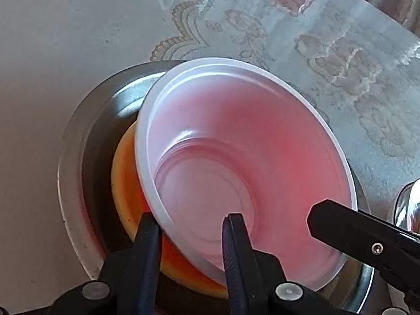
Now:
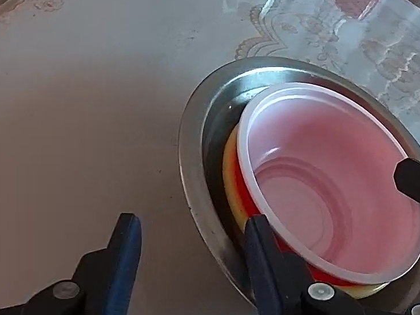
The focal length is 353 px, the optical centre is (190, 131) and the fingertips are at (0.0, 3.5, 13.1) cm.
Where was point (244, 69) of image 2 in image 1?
[151, 70]
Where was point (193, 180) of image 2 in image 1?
[70, 192]
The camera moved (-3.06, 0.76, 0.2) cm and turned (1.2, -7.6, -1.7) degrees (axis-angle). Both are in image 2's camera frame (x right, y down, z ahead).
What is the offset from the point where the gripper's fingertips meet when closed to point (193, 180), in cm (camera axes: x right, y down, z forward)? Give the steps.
In image 1: (70, 192)
Lens distortion: too large to triangulate
Estimated depth ≈ 13.5 cm
Right of the camera = (x − centre x) × depth ÷ focal length = (193 − 190) × 13.5 ÷ 353 = 0.1 cm
Down from the camera = (y − centre y) × depth ÷ focal length = (180 − 131) × 13.5 ÷ 353 = 1.9 cm
Offset = (right, down, depth) − fingertips = (0.1, 1.9, 13.5) − (0.0, 3.5, 13.1) = (0.1, -1.6, 0.4) cm
Would closing now pinch that exact spot? maybe
